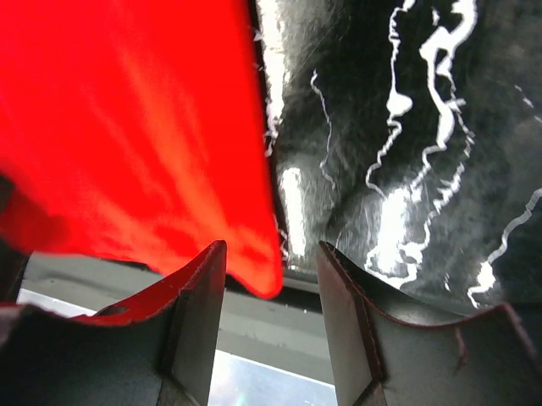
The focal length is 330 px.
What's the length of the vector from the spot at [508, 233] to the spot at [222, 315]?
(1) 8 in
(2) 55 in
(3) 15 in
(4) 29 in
(1)
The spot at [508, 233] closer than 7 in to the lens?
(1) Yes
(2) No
(1)
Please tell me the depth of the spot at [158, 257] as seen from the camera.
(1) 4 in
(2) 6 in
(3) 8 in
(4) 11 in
(3)
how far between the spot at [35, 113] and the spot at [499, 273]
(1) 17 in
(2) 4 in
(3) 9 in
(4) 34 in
(3)
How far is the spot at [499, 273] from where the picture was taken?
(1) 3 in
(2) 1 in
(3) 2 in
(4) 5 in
(4)
